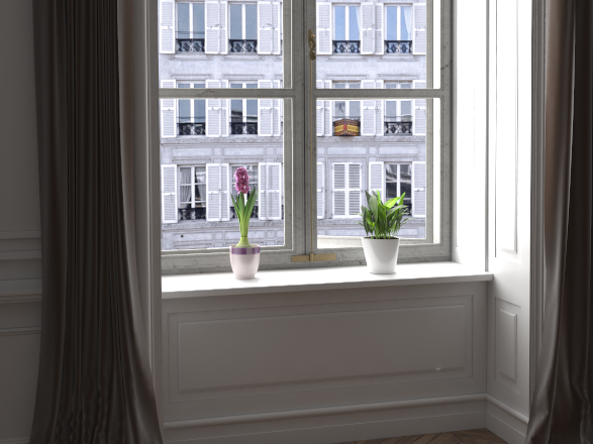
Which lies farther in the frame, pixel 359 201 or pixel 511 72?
pixel 359 201

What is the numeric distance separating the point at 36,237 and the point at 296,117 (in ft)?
4.51

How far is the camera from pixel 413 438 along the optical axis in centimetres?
389

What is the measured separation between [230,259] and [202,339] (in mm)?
367

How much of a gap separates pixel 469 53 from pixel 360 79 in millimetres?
2997

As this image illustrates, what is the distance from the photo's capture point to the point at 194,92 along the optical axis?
3.83 m

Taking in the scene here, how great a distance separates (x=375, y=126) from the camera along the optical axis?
7015 millimetres

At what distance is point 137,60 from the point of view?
3.06 meters

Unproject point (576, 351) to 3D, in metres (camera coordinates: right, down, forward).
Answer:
(1.09, 0.50, 3.55)

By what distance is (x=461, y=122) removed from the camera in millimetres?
4109

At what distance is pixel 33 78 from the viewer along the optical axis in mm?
3020

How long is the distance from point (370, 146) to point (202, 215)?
4.67 feet

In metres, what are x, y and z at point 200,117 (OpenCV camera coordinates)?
(-0.73, -0.80, 6.76)

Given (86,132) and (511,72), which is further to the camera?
(511,72)

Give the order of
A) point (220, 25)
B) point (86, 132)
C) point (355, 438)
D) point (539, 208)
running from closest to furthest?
1. point (86, 132)
2. point (539, 208)
3. point (355, 438)
4. point (220, 25)

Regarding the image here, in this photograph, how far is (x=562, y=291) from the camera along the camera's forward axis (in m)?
3.47

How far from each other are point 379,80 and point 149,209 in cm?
415

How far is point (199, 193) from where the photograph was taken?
6.82 metres

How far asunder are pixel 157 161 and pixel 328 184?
3.94m

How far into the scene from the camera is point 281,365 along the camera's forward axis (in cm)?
375

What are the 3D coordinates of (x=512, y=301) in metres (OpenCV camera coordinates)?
(0.90, 0.33, 3.77)

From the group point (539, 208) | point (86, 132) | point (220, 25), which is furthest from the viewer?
point (220, 25)

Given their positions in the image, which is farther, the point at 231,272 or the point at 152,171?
the point at 231,272
